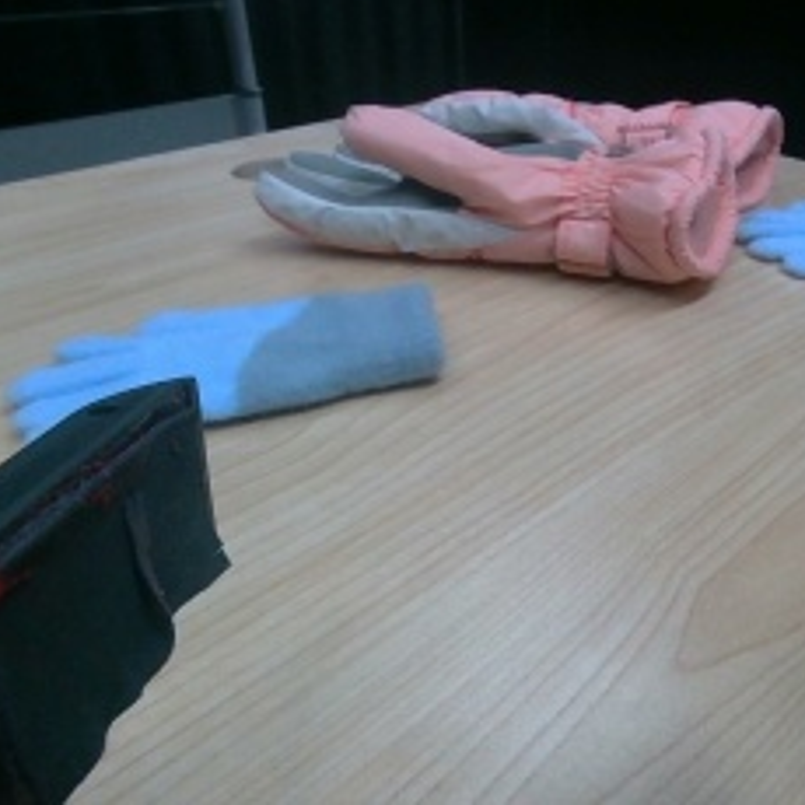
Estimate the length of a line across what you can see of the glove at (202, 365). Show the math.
True size ≈ 13.9 cm
Endpoints: (11, 388), (438, 338)
Size in pixels = √((438 - 11)² + (388 - 338)²) = 430 px
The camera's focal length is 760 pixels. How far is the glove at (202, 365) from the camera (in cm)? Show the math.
Distance = focal length · true size / size in pixels = 760 · 13.9 / 430 = 24.6 cm
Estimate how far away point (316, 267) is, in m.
0.336
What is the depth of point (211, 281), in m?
0.324
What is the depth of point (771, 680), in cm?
15.4
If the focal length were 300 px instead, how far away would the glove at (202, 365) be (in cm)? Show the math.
Distance = focal length · true size / size in pixels = 300 · 13.9 / 430 = 9.7 cm
